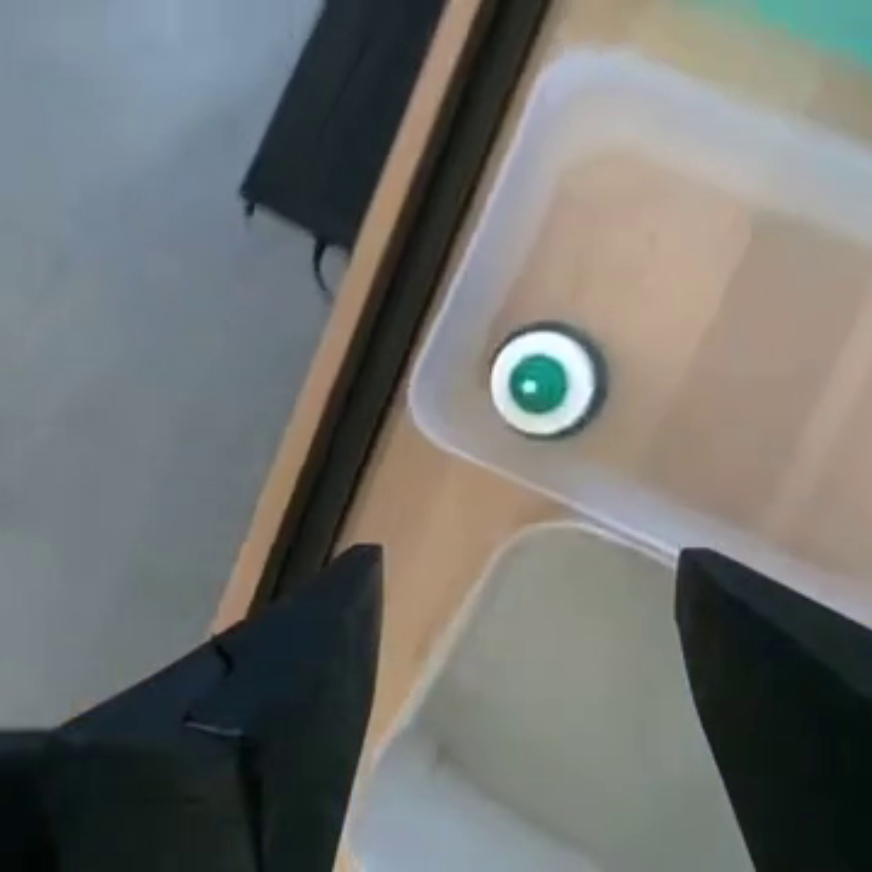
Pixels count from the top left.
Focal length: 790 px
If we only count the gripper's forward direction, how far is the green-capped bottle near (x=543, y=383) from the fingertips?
3.9 in
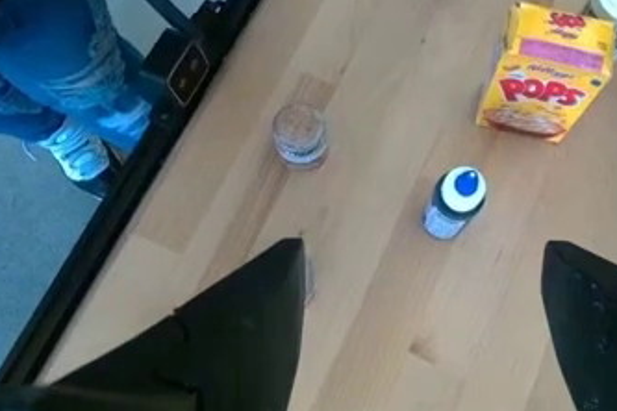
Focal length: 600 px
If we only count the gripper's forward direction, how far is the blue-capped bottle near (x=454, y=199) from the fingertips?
10.2 in
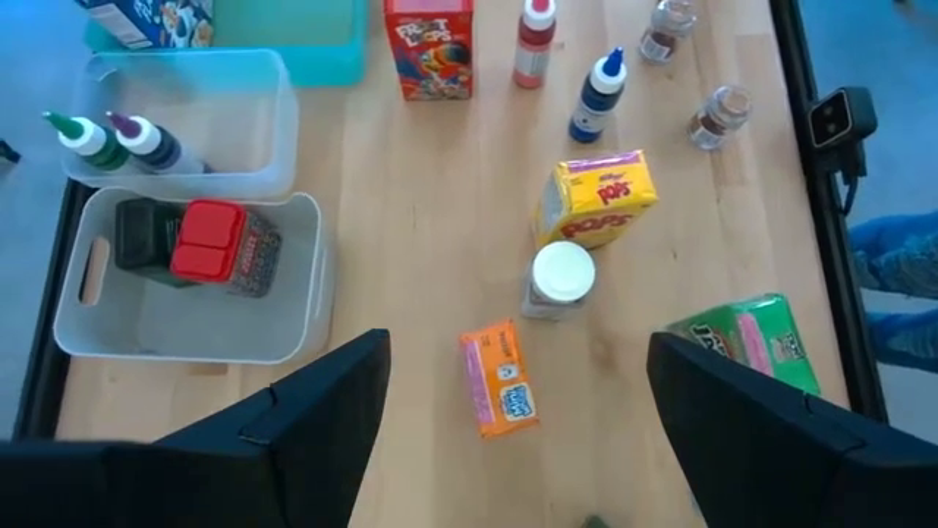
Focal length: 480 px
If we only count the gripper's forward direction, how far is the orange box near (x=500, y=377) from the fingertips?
6.6 in
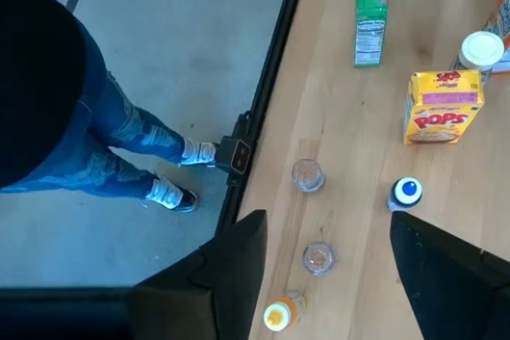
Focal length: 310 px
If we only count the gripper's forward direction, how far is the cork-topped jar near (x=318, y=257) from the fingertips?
8.6 in
